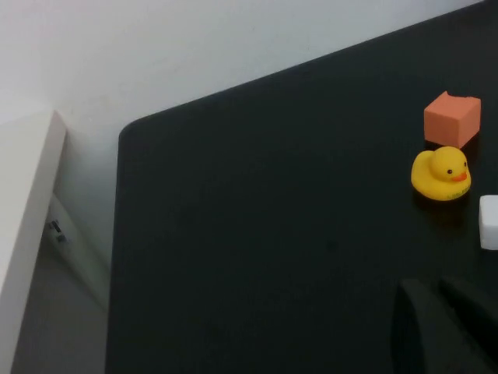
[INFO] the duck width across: 51 mm
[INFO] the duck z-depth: 426 mm
